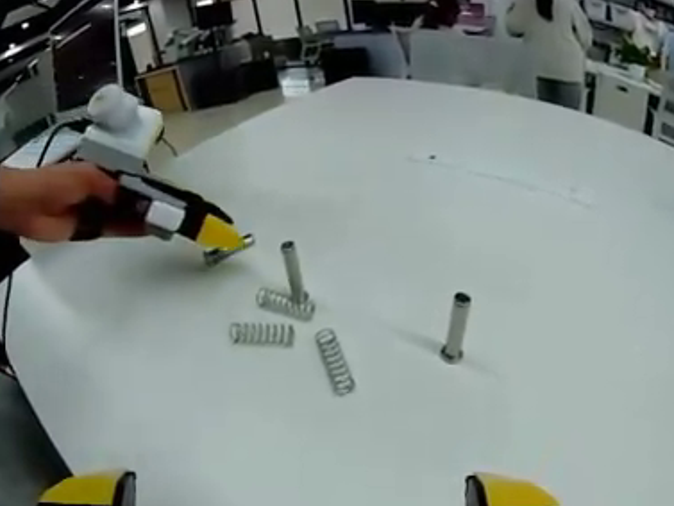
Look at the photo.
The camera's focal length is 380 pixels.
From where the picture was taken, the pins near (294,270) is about 30.6 centimetres away.
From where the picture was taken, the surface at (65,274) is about 42.2 centimetres away.
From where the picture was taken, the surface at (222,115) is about 428.3 centimetres away.
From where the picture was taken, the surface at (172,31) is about 486.2 centimetres away.
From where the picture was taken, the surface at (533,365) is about 24.8 centimetres away.
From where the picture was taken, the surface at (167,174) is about 64.6 centimetres away.
